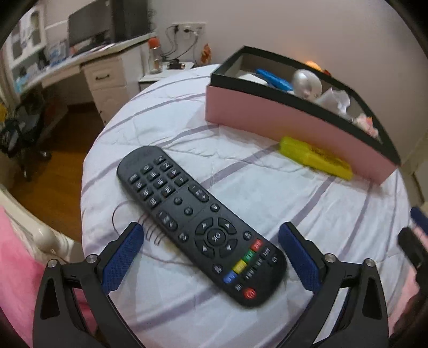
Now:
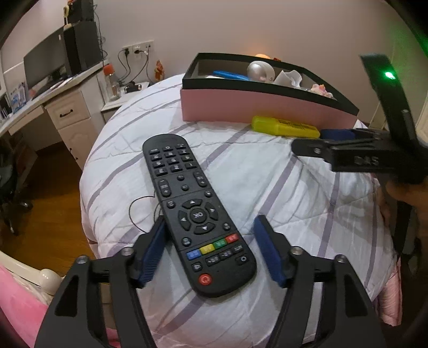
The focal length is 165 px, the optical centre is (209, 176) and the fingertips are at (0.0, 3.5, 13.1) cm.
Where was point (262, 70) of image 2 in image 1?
[307, 83]
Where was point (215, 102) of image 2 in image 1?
[244, 108]
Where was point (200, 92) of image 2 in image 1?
[229, 93]
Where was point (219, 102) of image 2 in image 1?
[249, 110]
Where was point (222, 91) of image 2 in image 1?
[255, 98]
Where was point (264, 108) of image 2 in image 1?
[298, 129]
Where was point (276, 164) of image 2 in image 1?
[291, 204]
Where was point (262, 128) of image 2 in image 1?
[289, 152]
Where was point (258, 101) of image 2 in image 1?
[293, 119]
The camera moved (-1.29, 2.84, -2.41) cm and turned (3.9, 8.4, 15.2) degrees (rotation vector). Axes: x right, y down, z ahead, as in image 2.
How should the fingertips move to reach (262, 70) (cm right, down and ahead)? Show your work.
Match in image 1: (307, 83)
Lens distortion: too large to triangulate
Depth ≈ 20.4 cm
Right of the camera ≈ 7.9 cm
Down from the camera ≈ -15.9 cm
From the fingertips = (right, down, depth) - fingertips = (7.9, -15.9, 20.4) - (0.0, 3.5, 13.1) = (7.9, -19.4, 7.3) cm
Would closing now pinch that exact spot? no
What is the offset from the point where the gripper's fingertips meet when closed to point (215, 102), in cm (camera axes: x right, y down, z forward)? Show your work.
Match in image 1: (244, 108)
Lens distortion: too large to triangulate
Depth ≈ 18.8 cm
Right of the camera ≈ 0.7 cm
Down from the camera ≈ -9.0 cm
From the fingertips = (right, down, depth) - fingertips = (0.7, -9.0, 18.8) - (0.0, 3.5, 13.1) = (0.7, -12.5, 5.7) cm
Would closing now pinch that exact spot? no
